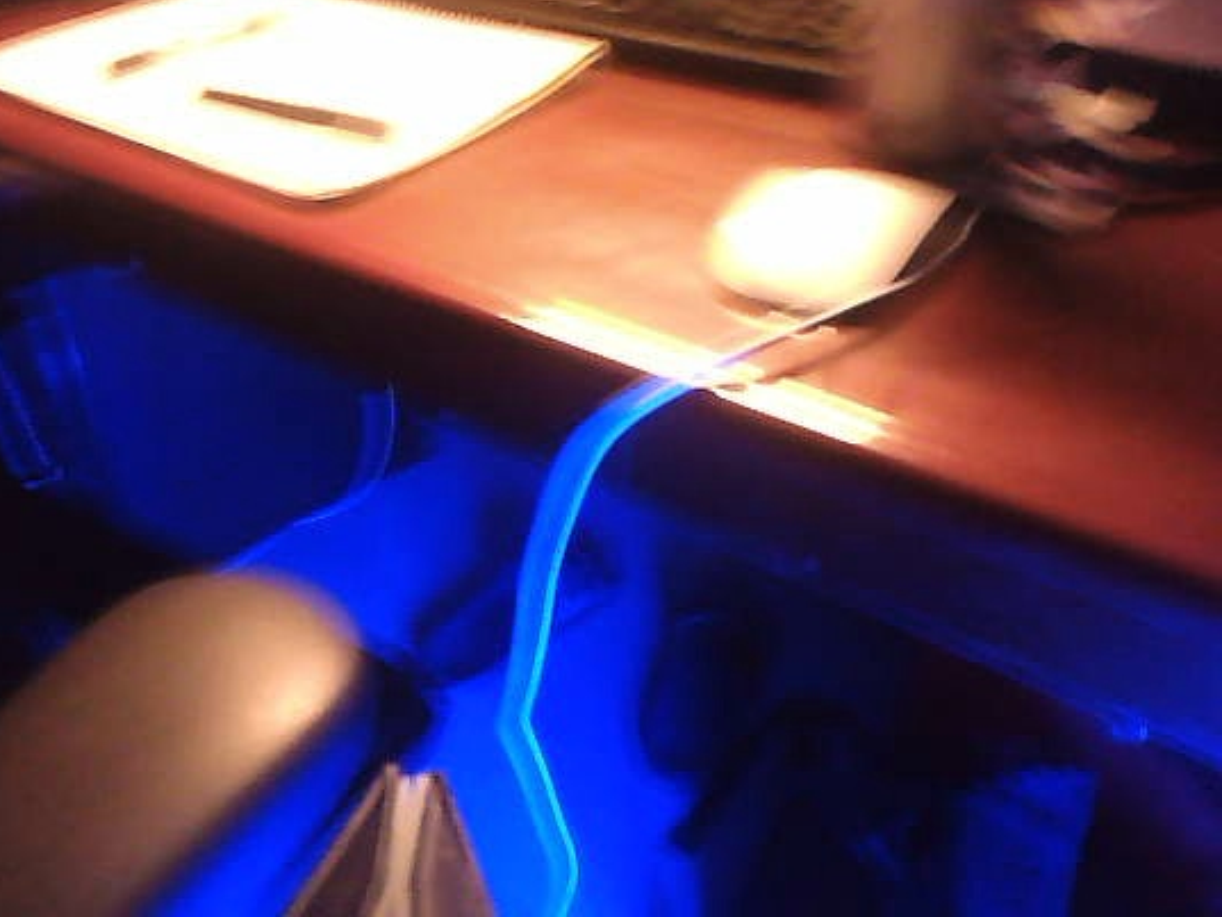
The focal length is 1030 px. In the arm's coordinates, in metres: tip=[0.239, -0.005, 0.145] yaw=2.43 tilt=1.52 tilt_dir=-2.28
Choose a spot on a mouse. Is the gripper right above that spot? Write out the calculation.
Mouse: pixel (822, 237)
Spot straight below the gripper: below the image
Offset right in the image ≈ 0.120 m
Offset up in the image ≈ 0.305 m
Image right, in the arm's axes = (cos(yaw), sin(yaw)) = (cos(2.43), sin(2.43)) = (-0.757, 0.653)
Image up, in the arm's axes = (-sin(yaw), cos(yaw)) = (-0.653, -0.757)
Move = offset right × image right + offset up × image up = 0.120 × (-0.757, 0.653) + 0.305 × (-0.653, -0.757) = (-0.290, -0.153) m
New position = tip + move = (0.239, -0.005) + (-0.290, -0.153) = (-0.051, -0.158) m
Distance to move = √((-0.290)² + (-0.153)²) = 0.328 m
Lined up (within 0.02 m)? 0.328 ≥ 0.02, so no
